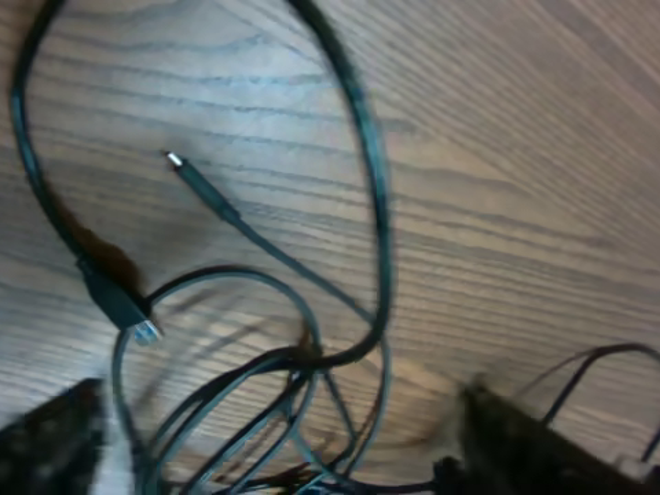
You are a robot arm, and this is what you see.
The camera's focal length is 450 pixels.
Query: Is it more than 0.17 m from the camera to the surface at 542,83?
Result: Yes
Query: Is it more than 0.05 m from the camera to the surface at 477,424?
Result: Yes
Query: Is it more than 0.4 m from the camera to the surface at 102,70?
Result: No
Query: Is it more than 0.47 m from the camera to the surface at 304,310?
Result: No
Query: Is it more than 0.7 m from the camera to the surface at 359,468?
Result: No
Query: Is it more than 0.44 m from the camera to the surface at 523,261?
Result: No
